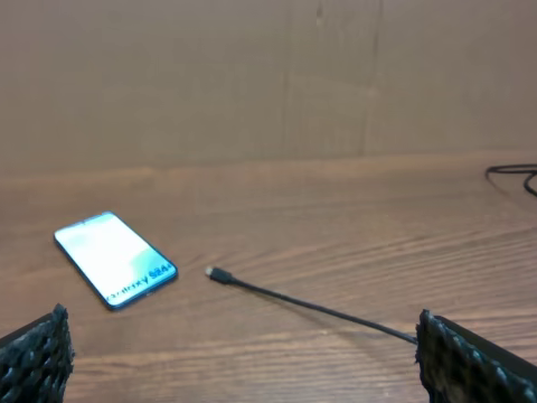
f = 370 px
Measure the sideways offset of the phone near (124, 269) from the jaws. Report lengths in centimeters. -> left by 12.3
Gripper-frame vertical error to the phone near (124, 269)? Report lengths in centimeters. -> down by 15.1
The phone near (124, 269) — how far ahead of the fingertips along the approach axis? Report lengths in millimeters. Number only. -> 230
